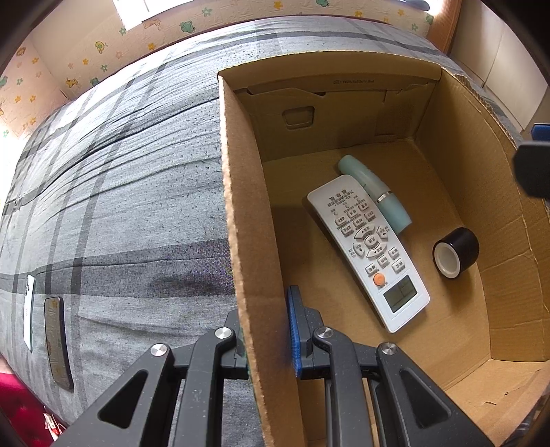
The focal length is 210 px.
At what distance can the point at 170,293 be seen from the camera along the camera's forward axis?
0.591 ft

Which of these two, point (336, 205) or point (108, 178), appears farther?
point (108, 178)

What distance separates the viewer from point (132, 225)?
0.218 meters

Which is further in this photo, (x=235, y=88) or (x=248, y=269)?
(x=235, y=88)

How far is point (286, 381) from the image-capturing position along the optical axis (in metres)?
0.077

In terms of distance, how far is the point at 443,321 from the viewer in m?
0.134

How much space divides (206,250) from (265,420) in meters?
0.160

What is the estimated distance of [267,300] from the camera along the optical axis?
8.2cm

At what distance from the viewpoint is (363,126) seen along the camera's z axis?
0.608 feet

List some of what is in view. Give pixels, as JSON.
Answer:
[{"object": "white phone", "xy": [29, 311]}, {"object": "dark phone", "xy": [58, 339]}]

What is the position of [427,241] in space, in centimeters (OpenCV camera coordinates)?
(15.0, 0.3, 16.2)

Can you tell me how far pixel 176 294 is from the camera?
17.9 cm

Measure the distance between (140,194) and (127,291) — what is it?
12.6 centimetres

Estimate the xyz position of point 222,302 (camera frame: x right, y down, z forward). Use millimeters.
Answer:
(-42, 55, 172)

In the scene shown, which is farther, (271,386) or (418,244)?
(418,244)

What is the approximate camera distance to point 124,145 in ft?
0.954

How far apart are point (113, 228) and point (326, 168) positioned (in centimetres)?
27.3

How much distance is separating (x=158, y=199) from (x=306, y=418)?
0.274 m
